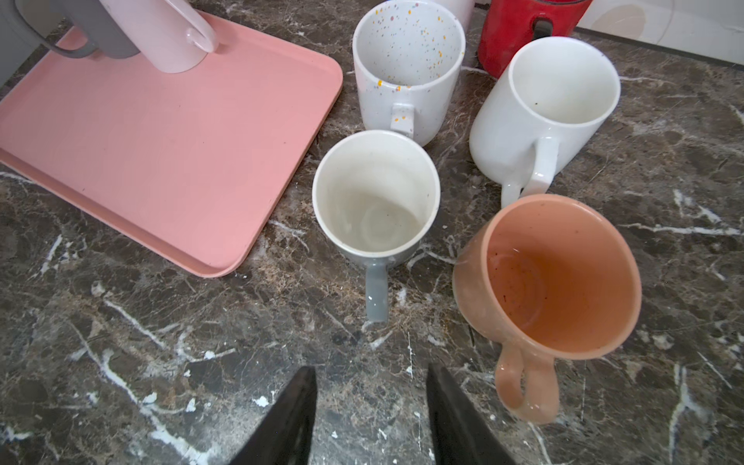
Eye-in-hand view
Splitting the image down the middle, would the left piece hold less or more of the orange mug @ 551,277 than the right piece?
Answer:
less
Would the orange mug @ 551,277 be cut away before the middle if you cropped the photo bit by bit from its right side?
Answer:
yes
